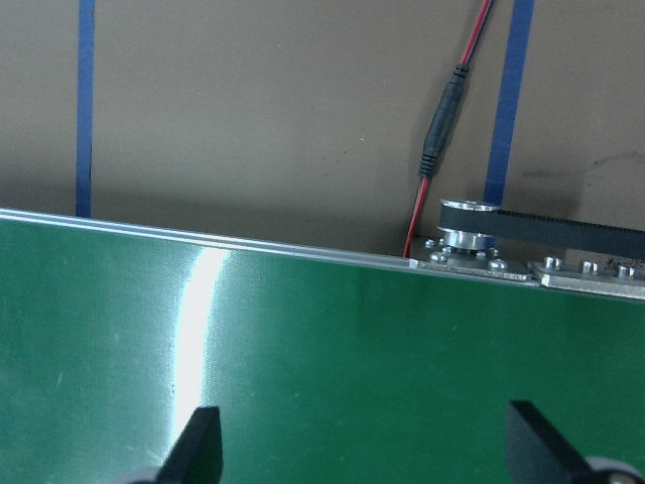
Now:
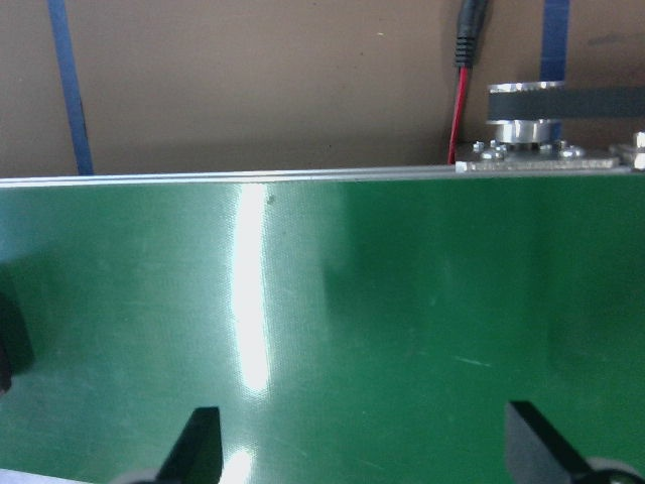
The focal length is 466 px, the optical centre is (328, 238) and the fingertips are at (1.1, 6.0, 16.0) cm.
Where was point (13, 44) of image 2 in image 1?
[38, 90]
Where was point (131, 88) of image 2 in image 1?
[141, 145]
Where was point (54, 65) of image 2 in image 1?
[73, 114]
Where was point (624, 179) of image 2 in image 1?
[533, 291]
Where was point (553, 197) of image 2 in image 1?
[480, 296]
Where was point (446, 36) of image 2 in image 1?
[414, 151]
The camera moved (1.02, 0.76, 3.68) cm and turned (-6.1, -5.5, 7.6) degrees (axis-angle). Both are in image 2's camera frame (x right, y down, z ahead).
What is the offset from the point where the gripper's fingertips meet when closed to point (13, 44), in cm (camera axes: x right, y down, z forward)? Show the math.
In image 1: (38, 90)
Lens distortion: small
Without the rotation = (38, 90) rotated by (6.1, 5.5, -7.6) degrees = (68, 80)
Shift in x = 68 - 13 = 55 px
Pixels from centre = 68 - 328 = -260 px
Depth = (focal length * move right - pixels from centre * move ahead) / shift = (466 * 1.02 - (-260) * 3.68) / 55 = (475.32 - (-956.8)) / 55 = 1432.12 / 55 = 26.0 cm
Right of the camera = (x - centre x) * depth / focal length = (13 - 328) * 26.0 / 466 = -17.6 cm
Down from the camera = (y - centre y) * depth / focal length = (44 - 238) * 26.0 / 466 = -10.8 cm
From the fingertips = (right, down, depth) - fingertips = (-17.6, -10.8, 26.0) - (1.1, 6.0, 16.0) = (-18.7, -16.8, 10.0) cm
If I closed now, would that point be between the fingertips? no
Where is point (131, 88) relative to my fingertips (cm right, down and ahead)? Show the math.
In image 1: (141, 145)
Lens distortion: small
Without the rotation = (141, 145) rotated by (6.1, 5.5, -7.6) degrees = (174, 119)
Shift in x = 174 - 131 = 43 px
Pixels from centre = 174 - 328 = -154 px
Depth = (focal length * move right - pixels from centre * move ahead) / shift = (466 * 1.02 - (-154) * 3.68) / 43 = (475.32 - (-566.72)) / 43 = 1042.04 / 43 = 24.2 cm
Right of the camera = (x - centre x) * depth / focal length = (131 - 328) * 24.2 / 466 = -10.2 cm
Down from the camera = (y - centre y) * depth / focal length = (88 - 238) * 24.2 / 466 = -7.8 cm
From the fingertips = (right, down, depth) - fingertips = (-10.2, -7.8, 24.2) - (1.1, 6.0, 16.0) = (-11.3, -13.8, 8.2) cm
If I closed now, would that point be between the fingertips? no
